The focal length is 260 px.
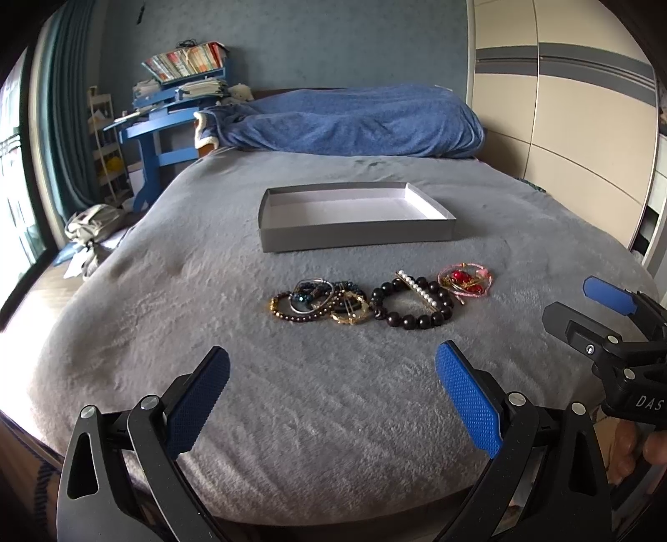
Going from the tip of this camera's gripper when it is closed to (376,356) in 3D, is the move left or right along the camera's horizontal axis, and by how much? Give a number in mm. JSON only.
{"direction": "right", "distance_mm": 35}

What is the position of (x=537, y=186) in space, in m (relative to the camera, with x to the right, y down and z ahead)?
(1.170, -0.512, 1.061)

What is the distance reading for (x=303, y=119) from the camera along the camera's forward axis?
1.023 m

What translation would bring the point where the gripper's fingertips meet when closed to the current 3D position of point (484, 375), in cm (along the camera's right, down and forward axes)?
(5.6, 0.2, -5.2)

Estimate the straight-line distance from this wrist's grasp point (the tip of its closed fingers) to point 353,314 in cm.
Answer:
11.2

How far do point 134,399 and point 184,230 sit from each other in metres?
0.313

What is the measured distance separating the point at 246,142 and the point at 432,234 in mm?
971

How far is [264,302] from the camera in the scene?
10.18 inches

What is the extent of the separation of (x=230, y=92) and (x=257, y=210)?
1519 millimetres

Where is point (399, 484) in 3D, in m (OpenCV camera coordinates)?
(0.041, 0.131, 0.118)

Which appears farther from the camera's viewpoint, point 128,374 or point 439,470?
point 128,374

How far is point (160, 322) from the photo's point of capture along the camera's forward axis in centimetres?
22.3

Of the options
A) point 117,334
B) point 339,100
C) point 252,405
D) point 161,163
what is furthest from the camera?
point 161,163

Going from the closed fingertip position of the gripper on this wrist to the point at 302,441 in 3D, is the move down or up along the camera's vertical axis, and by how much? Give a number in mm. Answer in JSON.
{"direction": "down", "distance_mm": 74}

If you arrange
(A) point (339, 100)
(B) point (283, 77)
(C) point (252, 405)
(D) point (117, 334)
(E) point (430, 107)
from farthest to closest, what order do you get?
(B) point (283, 77) > (A) point (339, 100) > (E) point (430, 107) > (D) point (117, 334) > (C) point (252, 405)

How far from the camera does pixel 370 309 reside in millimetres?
251

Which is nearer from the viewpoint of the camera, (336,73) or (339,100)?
(339,100)

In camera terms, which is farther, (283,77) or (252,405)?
(283,77)

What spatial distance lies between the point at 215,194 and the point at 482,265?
1.870 feet

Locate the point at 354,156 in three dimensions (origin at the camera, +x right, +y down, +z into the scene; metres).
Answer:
(0.088, -0.525, 1.044)

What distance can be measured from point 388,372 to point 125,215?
1888 mm

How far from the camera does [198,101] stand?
3.512 ft

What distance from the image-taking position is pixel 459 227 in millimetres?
417

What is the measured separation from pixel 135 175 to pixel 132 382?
6.675ft

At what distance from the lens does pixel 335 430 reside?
0.491ft

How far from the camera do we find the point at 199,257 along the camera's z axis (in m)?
0.332

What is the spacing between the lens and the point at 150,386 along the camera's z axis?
0.531 feet
